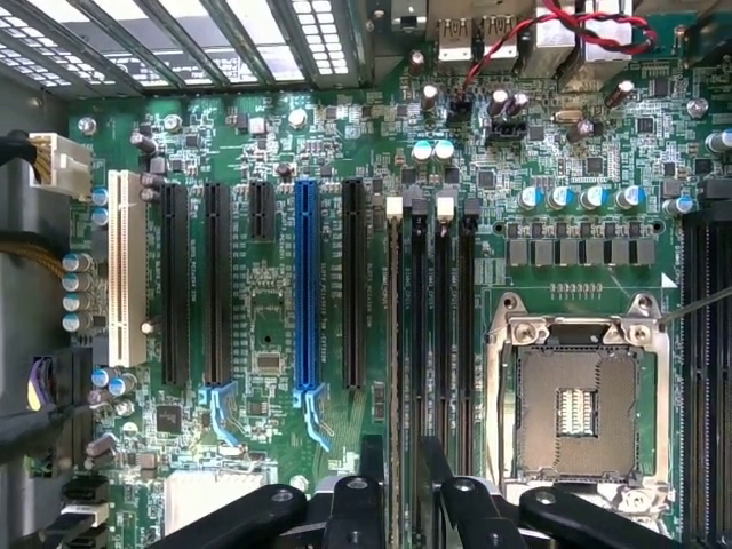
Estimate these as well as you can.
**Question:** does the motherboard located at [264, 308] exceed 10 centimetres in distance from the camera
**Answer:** Yep.

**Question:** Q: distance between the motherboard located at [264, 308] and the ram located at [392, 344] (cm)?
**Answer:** 6.0

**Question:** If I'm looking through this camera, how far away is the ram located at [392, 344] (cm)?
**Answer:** 19.6

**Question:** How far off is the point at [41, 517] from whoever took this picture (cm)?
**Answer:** 20.2

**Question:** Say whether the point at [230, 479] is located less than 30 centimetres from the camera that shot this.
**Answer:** Yep.

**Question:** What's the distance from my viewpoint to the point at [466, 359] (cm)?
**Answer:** 19.5

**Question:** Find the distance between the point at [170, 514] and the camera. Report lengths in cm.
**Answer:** 20.0

